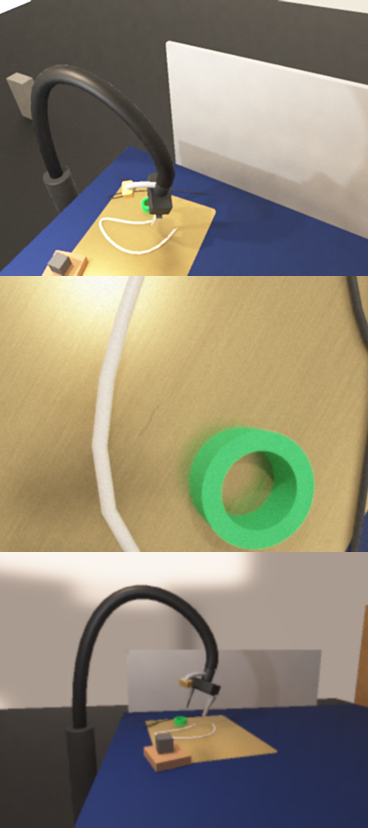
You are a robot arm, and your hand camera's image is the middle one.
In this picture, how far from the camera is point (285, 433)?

16.8 cm

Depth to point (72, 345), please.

14.3 cm

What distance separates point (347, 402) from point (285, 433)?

3.4 cm

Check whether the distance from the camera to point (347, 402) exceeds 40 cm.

no

